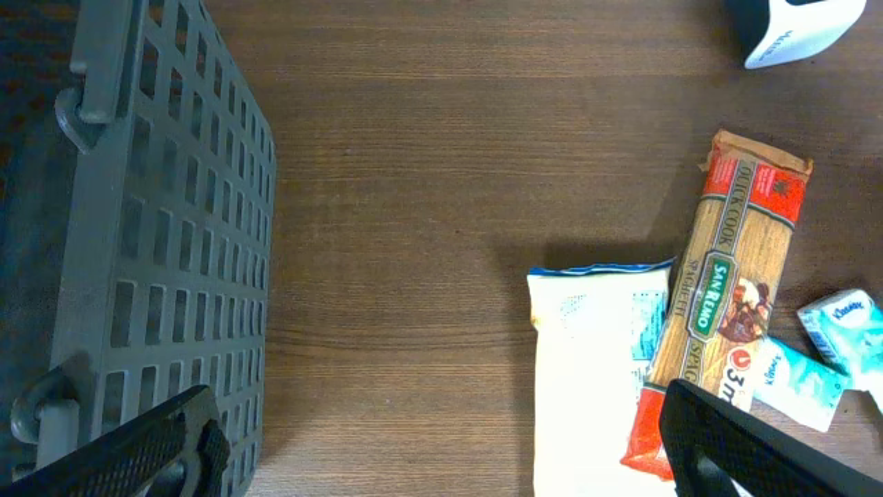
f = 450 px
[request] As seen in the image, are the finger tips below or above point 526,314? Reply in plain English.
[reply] In the image, the finger tips are below point 526,314.
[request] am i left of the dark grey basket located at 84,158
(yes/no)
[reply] no
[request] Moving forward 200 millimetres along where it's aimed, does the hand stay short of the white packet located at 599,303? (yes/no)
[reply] yes
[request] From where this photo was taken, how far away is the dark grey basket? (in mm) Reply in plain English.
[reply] The dark grey basket lies at roughly 173 millimetres from the camera.
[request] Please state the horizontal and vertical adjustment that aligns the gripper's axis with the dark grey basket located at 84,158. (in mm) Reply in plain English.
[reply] In the tool frame, pointing the fingers straight at the dark grey basket located at 84,158 calls for a shift of 140 millimetres left and 28 millimetres up.
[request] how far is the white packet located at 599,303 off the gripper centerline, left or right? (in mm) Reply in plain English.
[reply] To line the gripper up with the white packet located at 599,303, it needs to move 133 millimetres right.
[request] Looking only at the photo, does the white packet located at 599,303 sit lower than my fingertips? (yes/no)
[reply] No.
